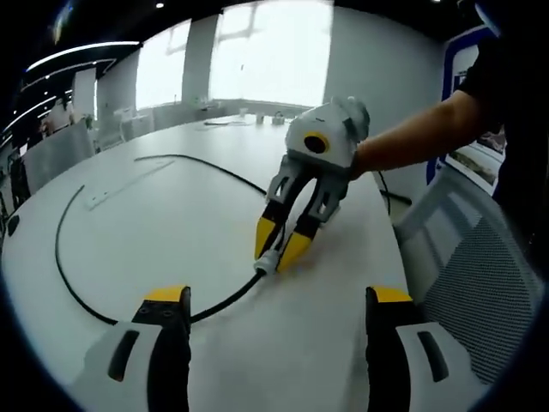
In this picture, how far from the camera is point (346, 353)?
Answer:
4.7 inches.
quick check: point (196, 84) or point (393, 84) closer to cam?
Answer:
Point (393, 84).
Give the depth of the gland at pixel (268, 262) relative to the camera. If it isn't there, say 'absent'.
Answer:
7.0 inches.
